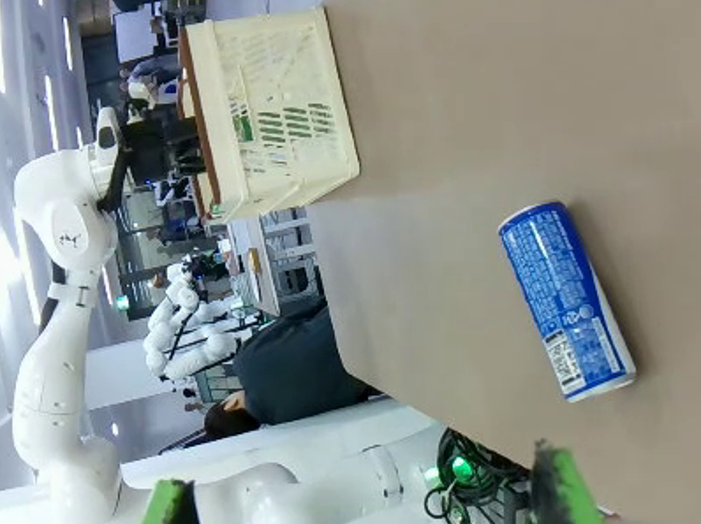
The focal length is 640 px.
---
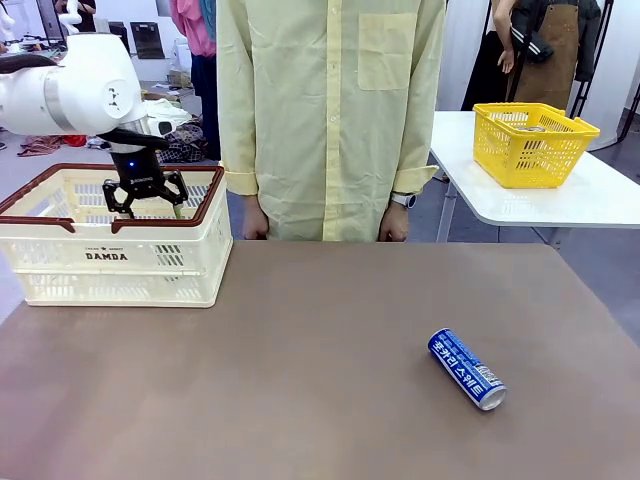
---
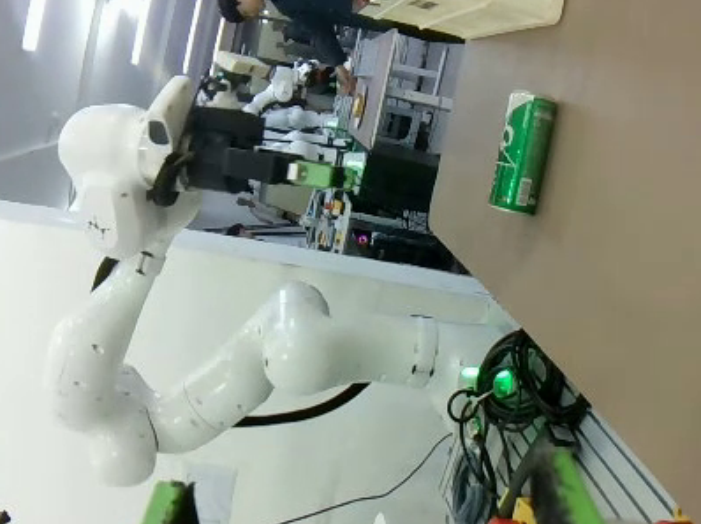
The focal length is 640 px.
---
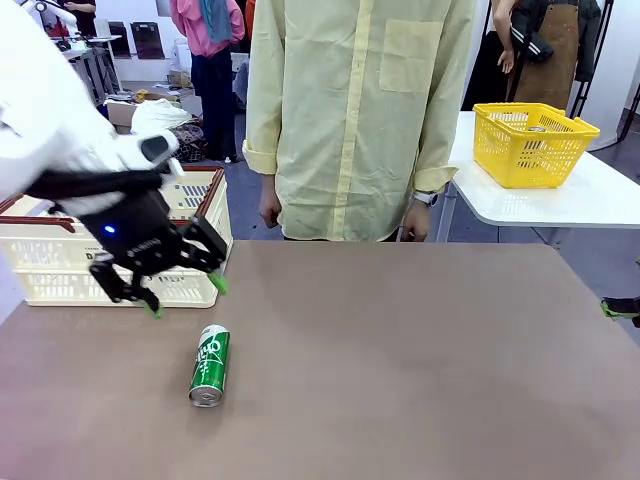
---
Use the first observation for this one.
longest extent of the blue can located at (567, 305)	13 centimeters
